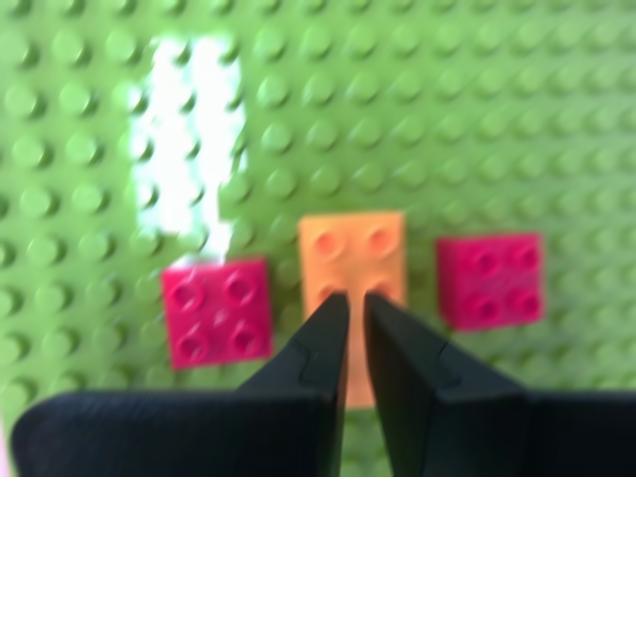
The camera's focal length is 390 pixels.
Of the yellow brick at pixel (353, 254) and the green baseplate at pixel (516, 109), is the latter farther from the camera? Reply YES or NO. YES
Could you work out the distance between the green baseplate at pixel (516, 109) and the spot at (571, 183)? ~3.9cm
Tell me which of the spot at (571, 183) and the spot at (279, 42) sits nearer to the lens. the spot at (279, 42)
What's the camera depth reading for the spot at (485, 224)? ~15.7cm
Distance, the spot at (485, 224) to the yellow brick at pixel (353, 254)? ~7.7cm
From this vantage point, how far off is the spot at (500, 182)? ~15.5cm
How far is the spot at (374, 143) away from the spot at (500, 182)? ~5.4cm
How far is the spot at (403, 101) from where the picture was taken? ~14.7cm
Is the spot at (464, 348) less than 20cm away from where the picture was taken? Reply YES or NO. YES
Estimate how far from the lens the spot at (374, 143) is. ~14.5cm
